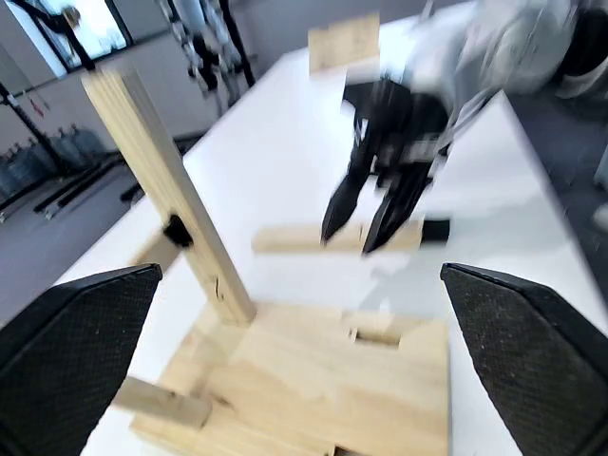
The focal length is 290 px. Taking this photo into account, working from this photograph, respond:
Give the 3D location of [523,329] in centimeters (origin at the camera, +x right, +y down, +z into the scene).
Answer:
(4.8, 1.8, 6.3)

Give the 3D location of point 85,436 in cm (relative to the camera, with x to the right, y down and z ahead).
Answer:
(-5.1, 4.4, 6.6)

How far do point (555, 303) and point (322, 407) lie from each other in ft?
0.583

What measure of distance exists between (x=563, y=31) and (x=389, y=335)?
26.8cm

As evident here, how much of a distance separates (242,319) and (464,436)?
0.624ft

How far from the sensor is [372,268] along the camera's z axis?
309mm

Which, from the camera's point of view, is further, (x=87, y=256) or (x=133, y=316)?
(x=87, y=256)

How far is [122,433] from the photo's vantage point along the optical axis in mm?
253

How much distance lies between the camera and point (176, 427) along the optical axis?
0.731 feet

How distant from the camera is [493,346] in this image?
7.4 cm

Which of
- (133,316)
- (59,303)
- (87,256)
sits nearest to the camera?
(59,303)

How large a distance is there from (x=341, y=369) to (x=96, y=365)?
18.1 centimetres

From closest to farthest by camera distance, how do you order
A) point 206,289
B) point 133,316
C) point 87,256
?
1. point 133,316
2. point 206,289
3. point 87,256

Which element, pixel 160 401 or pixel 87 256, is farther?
pixel 87 256

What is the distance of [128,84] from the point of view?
6.51 inches

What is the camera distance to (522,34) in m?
0.210

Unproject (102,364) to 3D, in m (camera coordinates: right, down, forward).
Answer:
(-0.048, 0.028, 0.069)

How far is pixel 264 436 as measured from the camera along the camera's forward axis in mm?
199

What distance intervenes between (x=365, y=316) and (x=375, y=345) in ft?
0.093

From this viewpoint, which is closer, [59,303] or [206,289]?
[59,303]

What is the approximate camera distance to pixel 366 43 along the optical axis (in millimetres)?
903

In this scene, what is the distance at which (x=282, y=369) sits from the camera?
0.230 metres

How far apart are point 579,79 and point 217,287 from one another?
1.171 ft
